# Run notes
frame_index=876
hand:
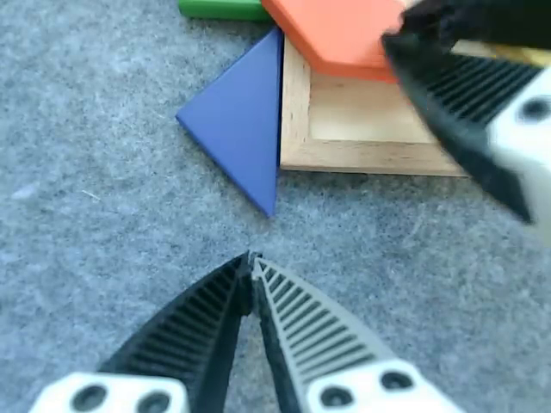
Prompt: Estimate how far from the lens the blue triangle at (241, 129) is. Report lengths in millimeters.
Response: I'd estimate 127 mm.

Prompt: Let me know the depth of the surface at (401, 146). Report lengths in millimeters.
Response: Approximately 129 mm.

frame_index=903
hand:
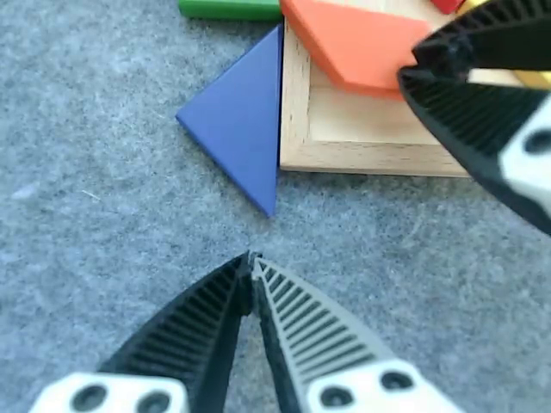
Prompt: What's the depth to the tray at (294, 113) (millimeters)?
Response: Roughly 129 mm.

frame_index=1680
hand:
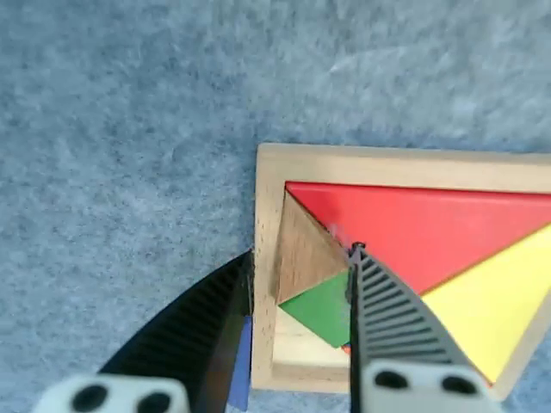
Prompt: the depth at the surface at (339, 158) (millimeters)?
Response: Approximately 118 mm.

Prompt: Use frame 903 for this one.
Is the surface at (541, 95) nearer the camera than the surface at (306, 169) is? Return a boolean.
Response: true

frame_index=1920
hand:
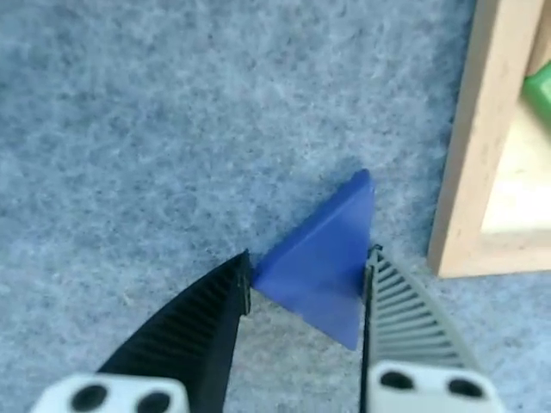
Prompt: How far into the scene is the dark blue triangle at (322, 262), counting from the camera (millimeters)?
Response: Looks like 112 mm.

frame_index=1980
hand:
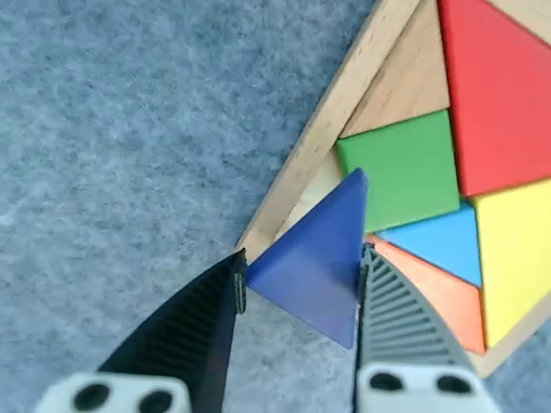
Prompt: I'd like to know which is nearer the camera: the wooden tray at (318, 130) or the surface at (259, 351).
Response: That would be the wooden tray at (318, 130).

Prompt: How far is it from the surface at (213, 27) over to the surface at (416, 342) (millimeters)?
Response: I get 104 mm.

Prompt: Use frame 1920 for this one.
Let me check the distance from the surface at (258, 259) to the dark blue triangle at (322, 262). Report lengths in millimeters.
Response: It comes to 19 mm.

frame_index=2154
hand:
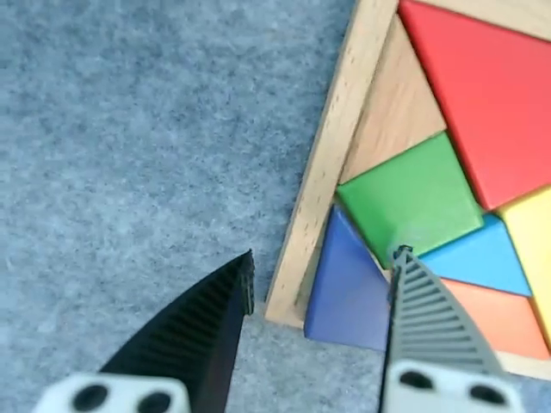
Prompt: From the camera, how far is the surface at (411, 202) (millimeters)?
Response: It's roughly 120 mm from the lens.

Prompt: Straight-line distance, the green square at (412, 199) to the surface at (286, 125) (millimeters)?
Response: That's roughly 45 mm.

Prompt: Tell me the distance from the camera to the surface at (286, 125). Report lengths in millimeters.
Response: The camera is 122 mm from the surface at (286, 125).

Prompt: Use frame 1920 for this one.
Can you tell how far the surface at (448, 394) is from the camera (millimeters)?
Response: It's roughly 72 mm from the lens.

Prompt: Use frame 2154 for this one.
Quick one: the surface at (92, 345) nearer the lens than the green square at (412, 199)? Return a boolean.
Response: false

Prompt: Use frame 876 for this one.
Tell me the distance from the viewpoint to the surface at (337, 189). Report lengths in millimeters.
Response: Depth: 136 mm.

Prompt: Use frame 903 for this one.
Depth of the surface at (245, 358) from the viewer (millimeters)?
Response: I'd say 129 mm.

